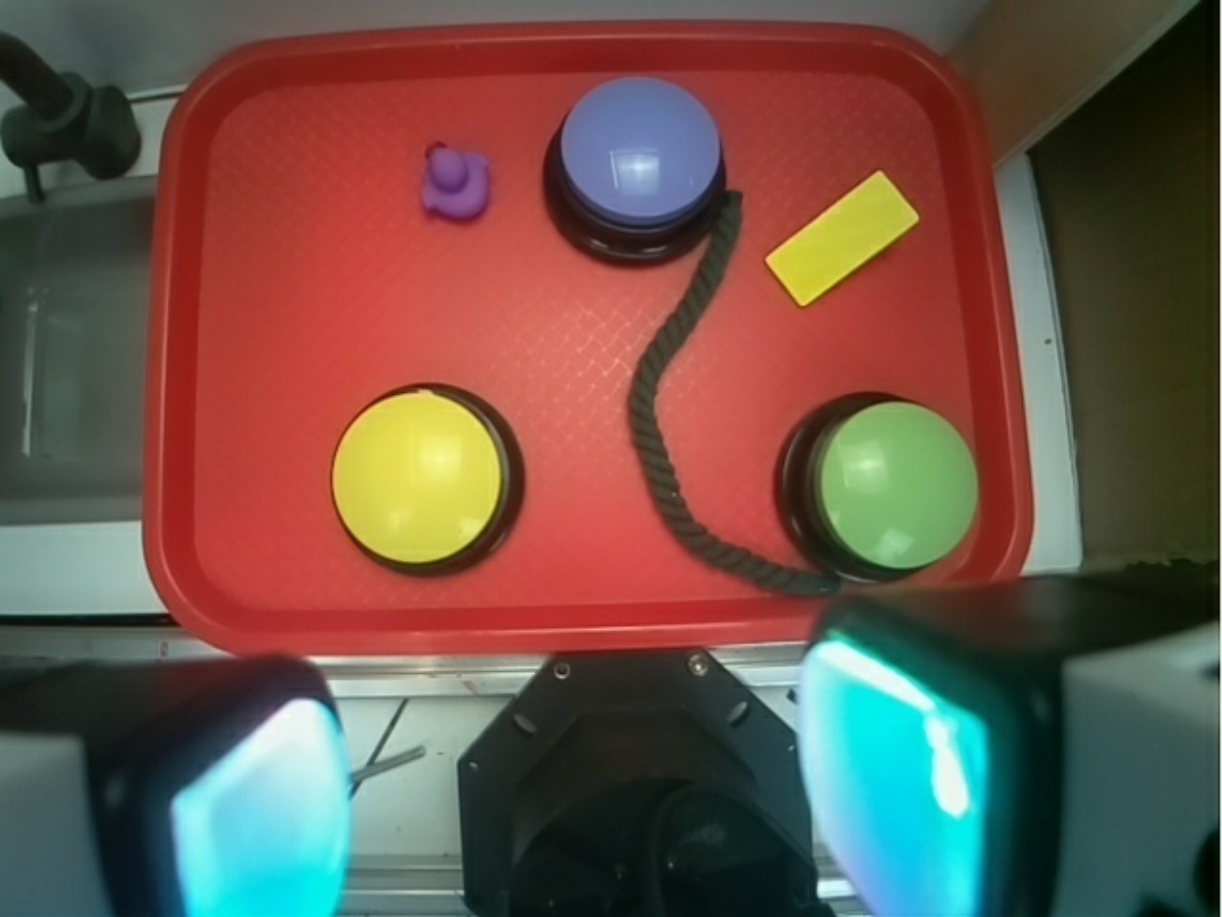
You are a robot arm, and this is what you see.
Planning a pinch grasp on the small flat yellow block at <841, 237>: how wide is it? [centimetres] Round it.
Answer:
3 cm
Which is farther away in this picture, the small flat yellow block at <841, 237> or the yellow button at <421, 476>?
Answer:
The small flat yellow block
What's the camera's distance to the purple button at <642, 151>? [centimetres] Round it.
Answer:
28 cm
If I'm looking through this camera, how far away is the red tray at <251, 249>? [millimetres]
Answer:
302 mm
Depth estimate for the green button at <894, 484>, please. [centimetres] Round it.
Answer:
26 cm
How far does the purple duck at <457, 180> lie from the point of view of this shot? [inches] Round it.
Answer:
12 in
